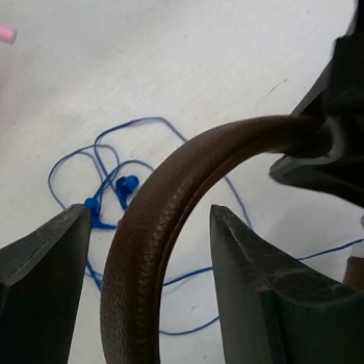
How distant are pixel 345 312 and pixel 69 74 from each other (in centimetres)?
36.0

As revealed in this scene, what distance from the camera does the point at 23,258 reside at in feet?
0.30

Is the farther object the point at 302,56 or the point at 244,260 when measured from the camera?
the point at 302,56

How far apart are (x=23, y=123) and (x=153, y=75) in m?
0.12

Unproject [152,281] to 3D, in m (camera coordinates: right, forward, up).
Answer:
(-0.008, 0.111, -0.027)

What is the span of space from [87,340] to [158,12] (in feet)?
0.97

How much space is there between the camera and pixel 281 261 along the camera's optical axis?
93 mm

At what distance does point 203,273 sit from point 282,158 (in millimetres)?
172

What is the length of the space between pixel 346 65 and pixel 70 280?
95mm

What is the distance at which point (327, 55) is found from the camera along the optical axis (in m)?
0.37

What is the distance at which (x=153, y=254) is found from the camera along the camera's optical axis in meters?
0.11

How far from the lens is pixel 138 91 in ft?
1.19

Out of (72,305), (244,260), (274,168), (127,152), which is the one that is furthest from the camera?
(127,152)

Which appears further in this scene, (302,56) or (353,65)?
(302,56)

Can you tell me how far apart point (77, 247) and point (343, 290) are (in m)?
0.09

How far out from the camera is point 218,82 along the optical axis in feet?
1.21

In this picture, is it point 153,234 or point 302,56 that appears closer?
point 153,234

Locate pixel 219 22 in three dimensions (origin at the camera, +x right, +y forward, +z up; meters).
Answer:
(0.034, 0.378, 0.149)

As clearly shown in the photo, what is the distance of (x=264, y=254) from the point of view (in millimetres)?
97

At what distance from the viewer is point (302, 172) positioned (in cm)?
18.4

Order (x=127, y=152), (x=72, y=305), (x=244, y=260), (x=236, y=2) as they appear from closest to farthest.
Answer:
(x=244, y=260) → (x=72, y=305) → (x=127, y=152) → (x=236, y=2)

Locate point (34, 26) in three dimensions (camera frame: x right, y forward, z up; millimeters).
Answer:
(-139, 372, 146)

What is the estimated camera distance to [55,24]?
0.37 meters
